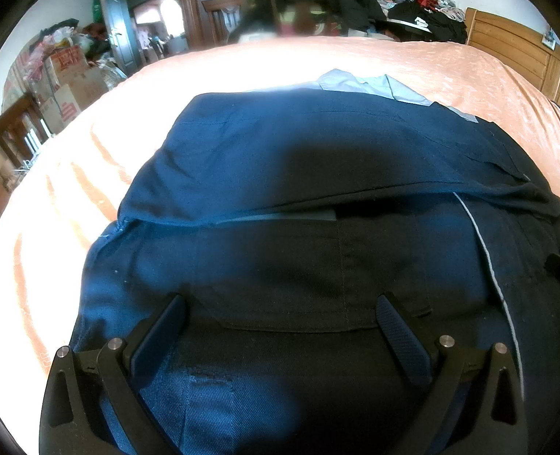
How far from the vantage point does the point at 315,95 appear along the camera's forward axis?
0.172 m

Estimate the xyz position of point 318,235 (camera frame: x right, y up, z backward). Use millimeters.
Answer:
(20, -4, -112)

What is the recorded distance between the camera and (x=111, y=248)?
4.47 inches

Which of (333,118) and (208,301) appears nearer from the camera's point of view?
(208,301)

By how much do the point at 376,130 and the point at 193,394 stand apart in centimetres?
18.2

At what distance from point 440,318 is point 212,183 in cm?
14.7

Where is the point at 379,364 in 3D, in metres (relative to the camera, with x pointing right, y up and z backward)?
(0.042, -0.058, -0.075)

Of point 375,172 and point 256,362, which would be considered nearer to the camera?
point 256,362

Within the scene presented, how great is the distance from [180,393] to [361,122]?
0.627 feet

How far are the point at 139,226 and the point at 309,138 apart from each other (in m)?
0.123

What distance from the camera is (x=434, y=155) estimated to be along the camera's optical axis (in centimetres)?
12.1

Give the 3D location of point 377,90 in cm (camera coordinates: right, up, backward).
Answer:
(15.5, 21.7, -28.3)

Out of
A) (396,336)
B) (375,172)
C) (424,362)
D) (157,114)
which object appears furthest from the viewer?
(157,114)

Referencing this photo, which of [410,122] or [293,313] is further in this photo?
[410,122]

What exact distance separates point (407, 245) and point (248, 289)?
0.087 m

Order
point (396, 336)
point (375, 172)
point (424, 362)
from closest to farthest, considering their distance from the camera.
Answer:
point (424, 362)
point (396, 336)
point (375, 172)

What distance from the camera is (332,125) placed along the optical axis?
0.141m

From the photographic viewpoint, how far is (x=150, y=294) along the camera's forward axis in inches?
3.92

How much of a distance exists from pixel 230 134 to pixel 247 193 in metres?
0.065

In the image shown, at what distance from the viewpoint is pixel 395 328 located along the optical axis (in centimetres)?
7.5

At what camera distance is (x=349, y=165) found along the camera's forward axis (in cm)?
11.8

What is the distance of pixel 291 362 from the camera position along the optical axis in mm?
81

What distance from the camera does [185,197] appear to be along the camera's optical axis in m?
0.122
